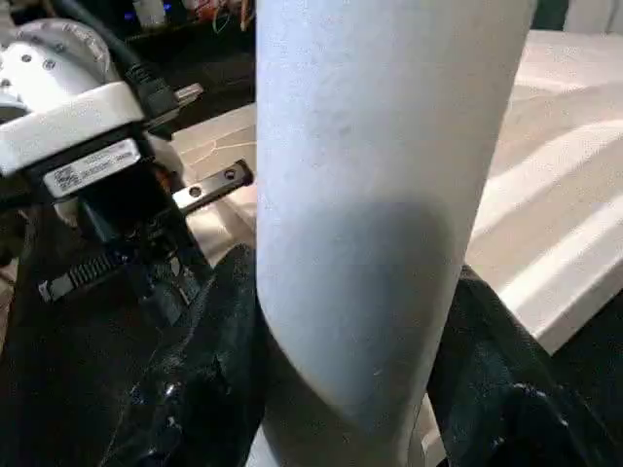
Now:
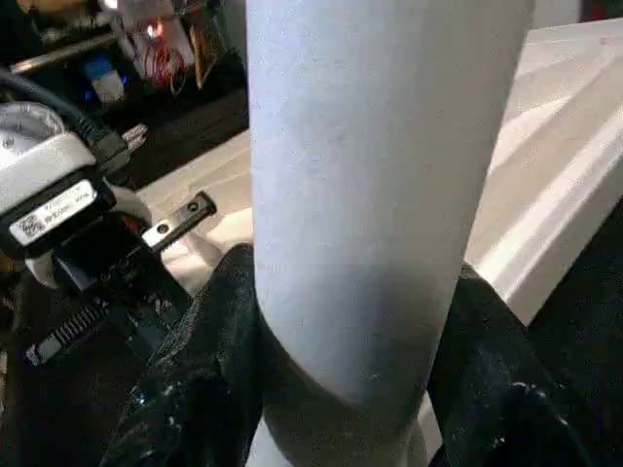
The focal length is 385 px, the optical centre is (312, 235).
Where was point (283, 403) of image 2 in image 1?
on the gripper
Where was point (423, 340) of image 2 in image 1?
on the gripper
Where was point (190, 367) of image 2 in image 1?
on the gripper
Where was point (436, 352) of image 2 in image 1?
on the gripper
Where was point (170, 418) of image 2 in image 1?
on the gripper
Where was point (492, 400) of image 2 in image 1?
on the gripper
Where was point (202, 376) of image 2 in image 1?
on the gripper
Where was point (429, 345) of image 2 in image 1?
on the gripper
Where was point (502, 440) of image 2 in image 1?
on the gripper
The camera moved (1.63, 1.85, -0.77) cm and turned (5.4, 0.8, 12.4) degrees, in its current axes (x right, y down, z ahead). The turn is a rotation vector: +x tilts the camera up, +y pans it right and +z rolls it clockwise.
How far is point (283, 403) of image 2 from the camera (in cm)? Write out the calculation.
Same point in image 1: it moves with the camera, so can't triangulate
Estimated depth ≈ 7.9 cm
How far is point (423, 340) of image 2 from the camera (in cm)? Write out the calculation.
Same point in image 1: it moves with the camera, so can't triangulate
Estimated depth ≈ 7.2 cm
